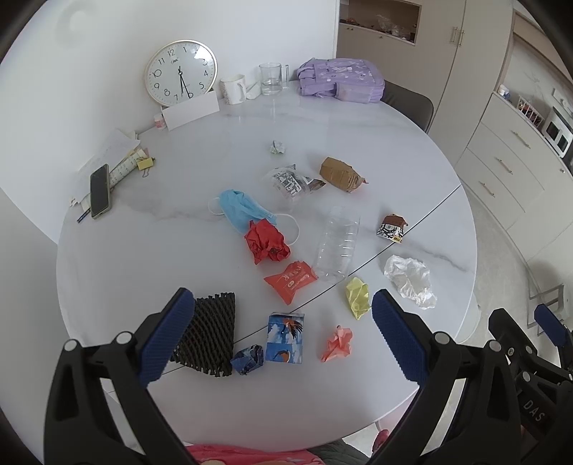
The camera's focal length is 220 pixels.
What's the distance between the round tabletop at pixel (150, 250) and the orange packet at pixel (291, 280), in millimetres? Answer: Roughly 286mm.
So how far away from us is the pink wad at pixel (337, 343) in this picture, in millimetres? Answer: Looks like 285mm.
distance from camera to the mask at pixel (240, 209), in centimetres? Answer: Roughly 36.3cm.
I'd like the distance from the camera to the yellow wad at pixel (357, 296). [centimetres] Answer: Close to 31.6cm.
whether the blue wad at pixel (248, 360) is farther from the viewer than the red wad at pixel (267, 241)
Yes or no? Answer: no
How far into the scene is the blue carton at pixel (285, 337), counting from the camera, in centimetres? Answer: Roughly 27.6cm from the viewpoint.
